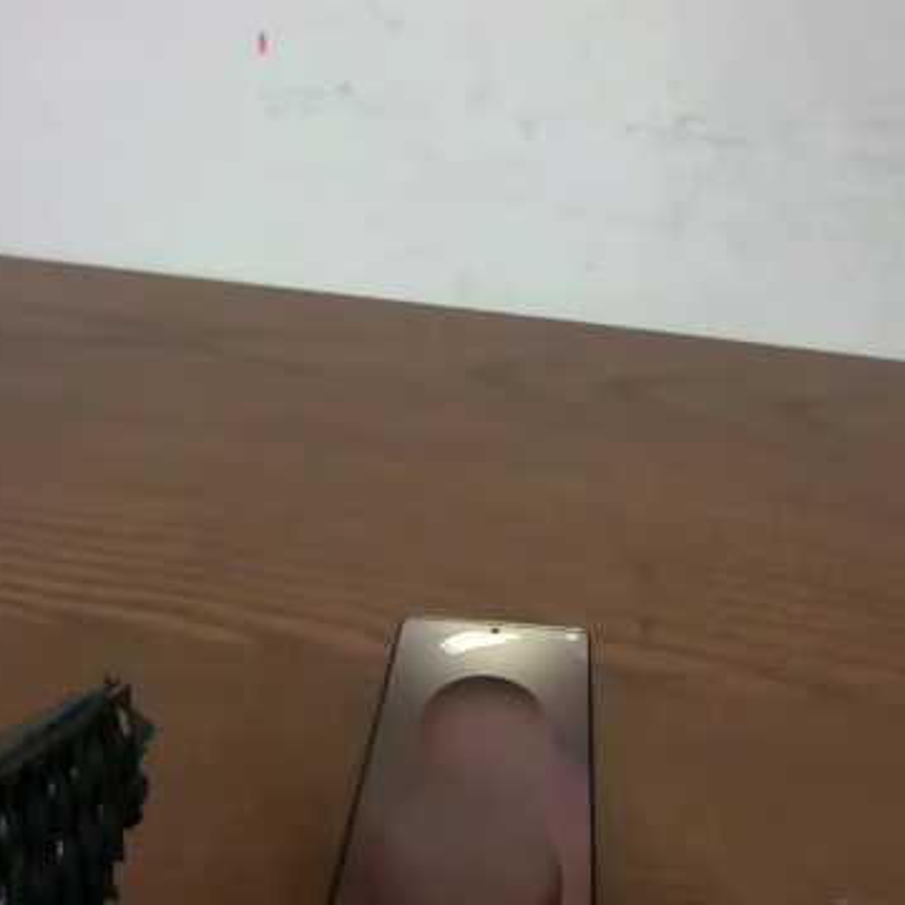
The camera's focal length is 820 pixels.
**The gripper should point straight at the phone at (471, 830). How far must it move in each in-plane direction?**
Jog 0.025 meters to the left and 0.150 meters down.

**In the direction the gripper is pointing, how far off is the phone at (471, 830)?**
The phone at (471, 830): 0.109 meters.

